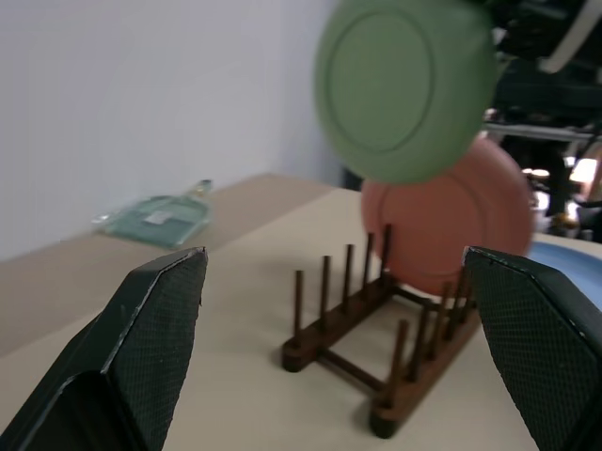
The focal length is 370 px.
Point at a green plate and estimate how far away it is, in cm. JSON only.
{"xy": [406, 69], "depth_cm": 27.0}
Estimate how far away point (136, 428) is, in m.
0.06
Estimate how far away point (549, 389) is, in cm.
6.8
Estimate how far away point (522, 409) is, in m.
0.08
